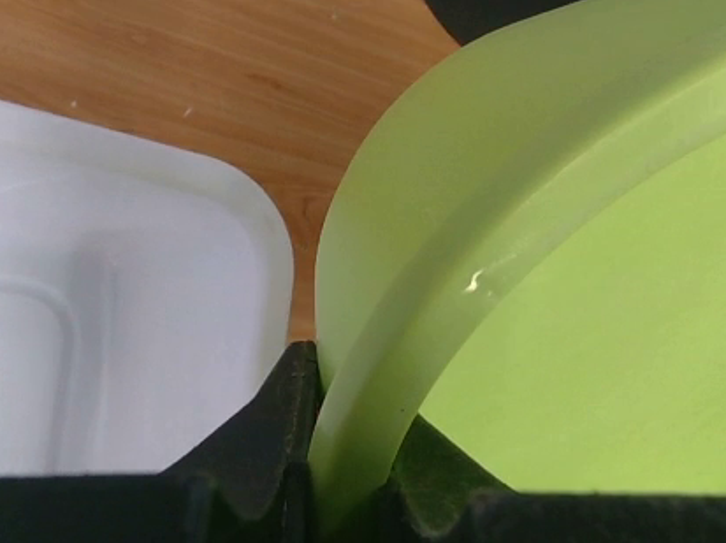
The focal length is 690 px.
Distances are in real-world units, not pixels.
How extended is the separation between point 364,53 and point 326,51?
0.101ft

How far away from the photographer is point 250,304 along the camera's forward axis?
272 mm

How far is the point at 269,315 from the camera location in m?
0.275

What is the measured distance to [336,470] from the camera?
0.089 m

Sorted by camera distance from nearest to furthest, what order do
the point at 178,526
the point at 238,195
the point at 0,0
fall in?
1. the point at 178,526
2. the point at 238,195
3. the point at 0,0

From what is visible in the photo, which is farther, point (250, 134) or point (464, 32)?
point (464, 32)

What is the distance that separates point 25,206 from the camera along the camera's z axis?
0.353 meters

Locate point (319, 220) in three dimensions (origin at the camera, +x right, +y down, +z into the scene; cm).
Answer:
(-2.9, -3.3, 45.0)

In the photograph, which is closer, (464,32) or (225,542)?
(225,542)

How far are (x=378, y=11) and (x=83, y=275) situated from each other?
0.879 feet

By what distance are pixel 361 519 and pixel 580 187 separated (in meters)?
0.051

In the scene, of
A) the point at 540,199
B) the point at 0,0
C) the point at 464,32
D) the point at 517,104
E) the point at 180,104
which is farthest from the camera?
the point at 464,32

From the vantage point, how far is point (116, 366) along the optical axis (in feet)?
1.248

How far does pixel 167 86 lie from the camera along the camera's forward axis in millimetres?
400

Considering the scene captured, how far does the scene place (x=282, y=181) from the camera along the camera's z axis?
1.438ft

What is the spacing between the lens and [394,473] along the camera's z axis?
85 millimetres

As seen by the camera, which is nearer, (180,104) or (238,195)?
(238,195)

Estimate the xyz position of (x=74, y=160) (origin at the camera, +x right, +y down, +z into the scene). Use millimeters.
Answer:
(-101, -39, 238)

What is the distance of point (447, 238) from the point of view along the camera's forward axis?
0.276ft

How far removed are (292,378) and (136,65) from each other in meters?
0.320

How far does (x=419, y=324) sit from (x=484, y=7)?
43.9 cm

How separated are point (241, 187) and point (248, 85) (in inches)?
7.00

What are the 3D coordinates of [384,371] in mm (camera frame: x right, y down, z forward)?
(3, 12, 86)
